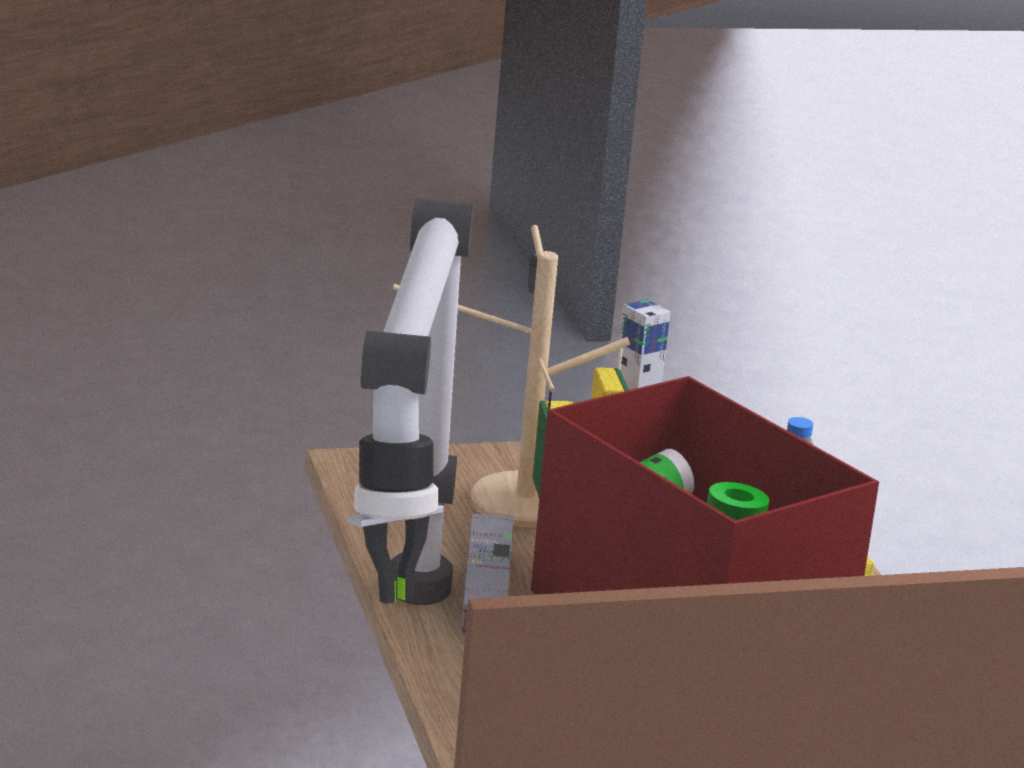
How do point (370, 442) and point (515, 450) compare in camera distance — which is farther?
point (515, 450)

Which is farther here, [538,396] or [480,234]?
[480,234]

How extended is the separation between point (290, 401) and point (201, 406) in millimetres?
174

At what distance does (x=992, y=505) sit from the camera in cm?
440.8

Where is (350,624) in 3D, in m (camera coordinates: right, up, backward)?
(-0.259, -0.386, -3.807)

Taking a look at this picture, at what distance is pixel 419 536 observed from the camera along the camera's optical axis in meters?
2.18

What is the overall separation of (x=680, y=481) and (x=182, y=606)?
4.742ft

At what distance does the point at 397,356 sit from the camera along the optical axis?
83.32 inches

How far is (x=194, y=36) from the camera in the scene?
19.324 ft

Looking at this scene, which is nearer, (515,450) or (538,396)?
(538,396)

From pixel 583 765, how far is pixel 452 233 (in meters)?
0.53

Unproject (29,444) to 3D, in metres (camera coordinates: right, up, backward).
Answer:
(-0.877, -0.110, -4.314)

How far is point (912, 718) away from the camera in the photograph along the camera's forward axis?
7.455 ft

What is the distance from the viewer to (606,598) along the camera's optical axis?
2.13 m

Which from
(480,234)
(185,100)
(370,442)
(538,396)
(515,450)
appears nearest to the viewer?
(370,442)

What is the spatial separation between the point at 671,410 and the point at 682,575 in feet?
0.97

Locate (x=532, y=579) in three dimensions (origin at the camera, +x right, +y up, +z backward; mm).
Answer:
(23, -215, -2615)

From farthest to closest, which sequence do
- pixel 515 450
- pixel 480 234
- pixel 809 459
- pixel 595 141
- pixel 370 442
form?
pixel 480 234
pixel 595 141
pixel 515 450
pixel 809 459
pixel 370 442

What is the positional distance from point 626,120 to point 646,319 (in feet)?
6.47

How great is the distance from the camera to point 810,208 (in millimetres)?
5892

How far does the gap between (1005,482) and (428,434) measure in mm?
2272

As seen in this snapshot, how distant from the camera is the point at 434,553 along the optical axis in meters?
2.56

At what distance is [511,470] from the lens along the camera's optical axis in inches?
114.11
